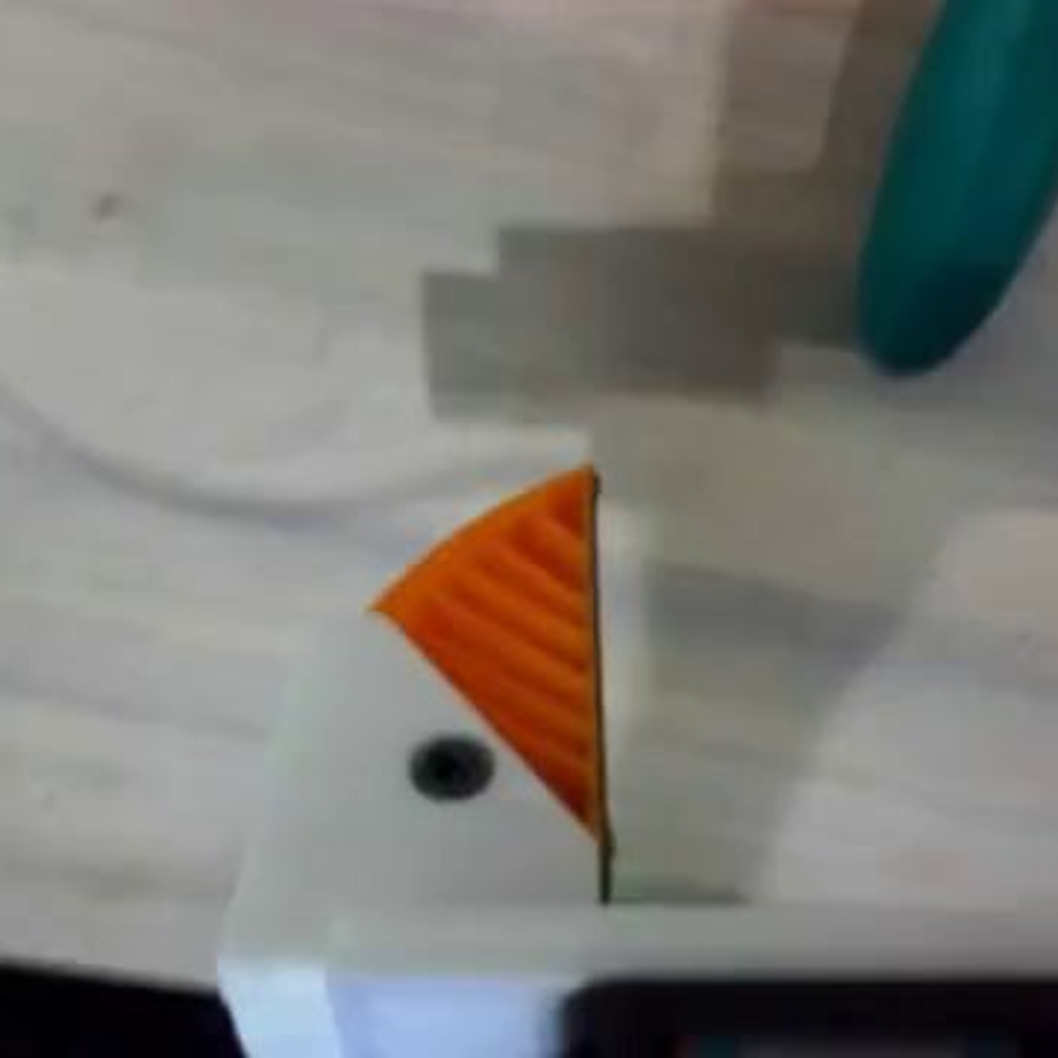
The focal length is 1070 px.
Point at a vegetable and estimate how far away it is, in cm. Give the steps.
Position in the image: (983, 171)
Endpoints: (888, 150), (1053, 205)
Size in pixels = √((1053 - 888)² + (205 - 150)²) = 174 px
Real size ≈ 3.3 cm
Depth = focal length · real size / size in pixels = 1070 · 3.3 / 174 = 20.3 cm
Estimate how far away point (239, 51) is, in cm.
22.4
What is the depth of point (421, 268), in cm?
24.3
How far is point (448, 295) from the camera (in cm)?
24.6
